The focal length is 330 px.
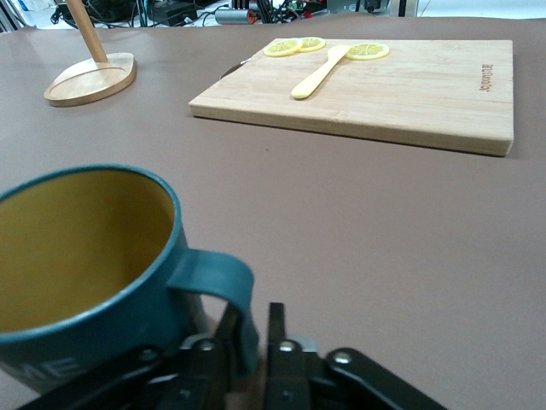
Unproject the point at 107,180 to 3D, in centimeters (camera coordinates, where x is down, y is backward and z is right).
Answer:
(-1.2, -14.3, -7.3)

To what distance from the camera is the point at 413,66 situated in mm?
386

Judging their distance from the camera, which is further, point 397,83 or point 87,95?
point 87,95

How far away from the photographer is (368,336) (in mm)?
174

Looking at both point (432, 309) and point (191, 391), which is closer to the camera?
point (191, 391)

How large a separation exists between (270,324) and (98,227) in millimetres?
91

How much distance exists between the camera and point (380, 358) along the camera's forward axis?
0.541ft

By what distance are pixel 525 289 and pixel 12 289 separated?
24.9cm

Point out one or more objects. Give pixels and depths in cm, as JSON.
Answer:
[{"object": "cup", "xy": [81, 274], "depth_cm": 15.6}]

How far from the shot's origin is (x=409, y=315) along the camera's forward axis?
179 millimetres

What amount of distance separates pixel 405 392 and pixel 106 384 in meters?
0.087

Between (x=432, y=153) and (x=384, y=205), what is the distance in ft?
0.268

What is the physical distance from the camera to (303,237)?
0.761ft

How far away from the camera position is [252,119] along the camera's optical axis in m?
0.361

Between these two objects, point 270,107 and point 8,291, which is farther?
point 270,107

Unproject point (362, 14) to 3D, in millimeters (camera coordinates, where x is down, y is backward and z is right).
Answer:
(-343, -581, 153)

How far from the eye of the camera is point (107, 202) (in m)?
0.149

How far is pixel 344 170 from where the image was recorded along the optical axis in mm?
283
